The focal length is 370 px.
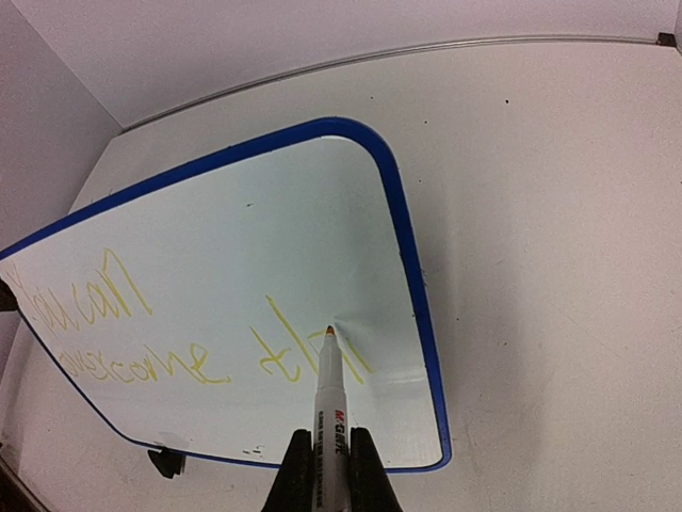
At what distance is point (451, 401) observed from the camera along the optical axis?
0.241 meters

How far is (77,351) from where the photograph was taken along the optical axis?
22.0cm

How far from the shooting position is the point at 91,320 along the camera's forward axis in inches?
7.64

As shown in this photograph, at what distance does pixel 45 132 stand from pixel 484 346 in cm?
86.9

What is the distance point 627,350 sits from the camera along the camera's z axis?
0.205 meters

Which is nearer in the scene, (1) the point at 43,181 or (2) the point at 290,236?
(2) the point at 290,236

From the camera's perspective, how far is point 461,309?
272 mm

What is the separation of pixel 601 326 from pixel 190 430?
0.317m

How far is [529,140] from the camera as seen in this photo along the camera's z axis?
0.327 meters

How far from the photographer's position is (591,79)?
1.105ft

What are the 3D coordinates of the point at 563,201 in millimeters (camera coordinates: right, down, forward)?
(206, -50, 283)

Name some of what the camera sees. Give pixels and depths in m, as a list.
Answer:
- white marker [333,395]: 0.111 m
- board [265,213]: 0.132 m

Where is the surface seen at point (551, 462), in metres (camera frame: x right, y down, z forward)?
(0.148, 0.139, 0.191)

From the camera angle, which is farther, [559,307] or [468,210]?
[468,210]

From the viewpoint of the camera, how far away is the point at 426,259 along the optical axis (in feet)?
1.000

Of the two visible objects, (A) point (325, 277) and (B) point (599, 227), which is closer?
(A) point (325, 277)

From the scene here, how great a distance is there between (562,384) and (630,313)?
8.1 cm

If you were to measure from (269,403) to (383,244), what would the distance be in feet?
0.398
